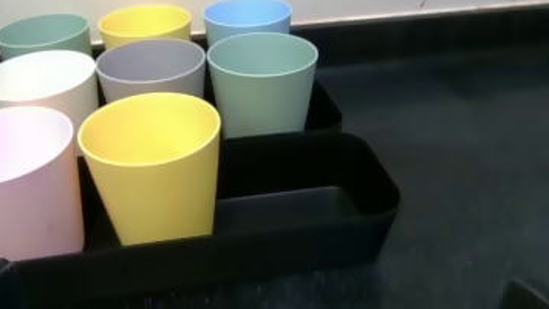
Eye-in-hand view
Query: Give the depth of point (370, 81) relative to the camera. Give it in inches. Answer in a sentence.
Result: The camera is 19.4 in from point (370, 81).
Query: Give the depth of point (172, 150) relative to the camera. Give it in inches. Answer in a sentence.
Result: The camera is 11.6 in from point (172, 150).
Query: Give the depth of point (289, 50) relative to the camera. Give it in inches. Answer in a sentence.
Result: The camera is 14.1 in from point (289, 50).
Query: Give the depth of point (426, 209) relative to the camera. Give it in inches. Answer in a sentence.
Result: The camera is 13.4 in from point (426, 209).
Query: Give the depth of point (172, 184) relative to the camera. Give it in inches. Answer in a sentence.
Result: The camera is 9.6 in from point (172, 184).
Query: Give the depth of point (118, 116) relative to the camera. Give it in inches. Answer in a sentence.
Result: The camera is 10.9 in from point (118, 116).
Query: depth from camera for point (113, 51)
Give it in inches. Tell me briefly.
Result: Looks like 13.8 in.
